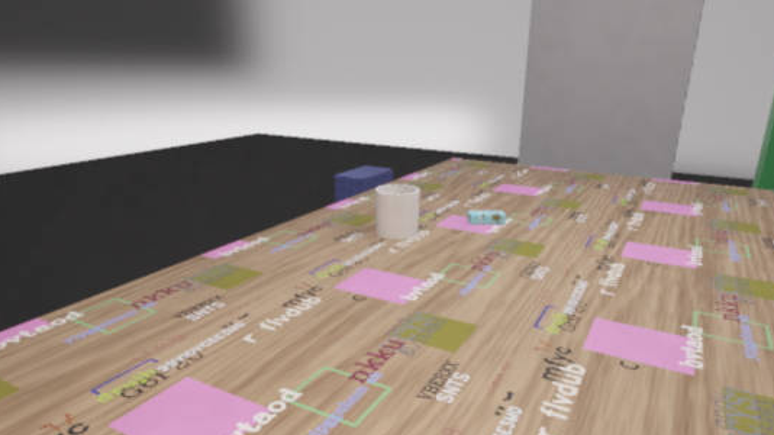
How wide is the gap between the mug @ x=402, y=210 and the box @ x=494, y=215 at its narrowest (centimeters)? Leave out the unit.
10.8

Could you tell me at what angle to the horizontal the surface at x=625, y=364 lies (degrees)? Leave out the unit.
0

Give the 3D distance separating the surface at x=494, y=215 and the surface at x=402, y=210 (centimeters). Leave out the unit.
19.8

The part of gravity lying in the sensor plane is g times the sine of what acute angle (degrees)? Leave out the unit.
74

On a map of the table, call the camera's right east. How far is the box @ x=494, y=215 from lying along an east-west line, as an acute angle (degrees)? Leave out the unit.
2

